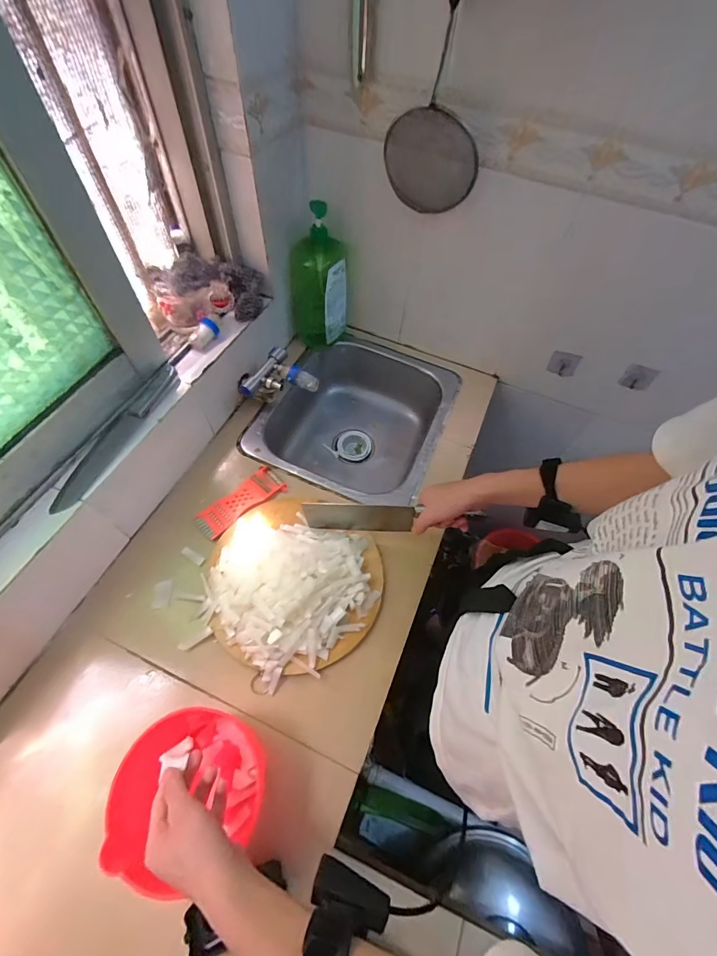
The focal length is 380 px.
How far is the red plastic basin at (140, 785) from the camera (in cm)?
46.9
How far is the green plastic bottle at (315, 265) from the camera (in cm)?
83.1
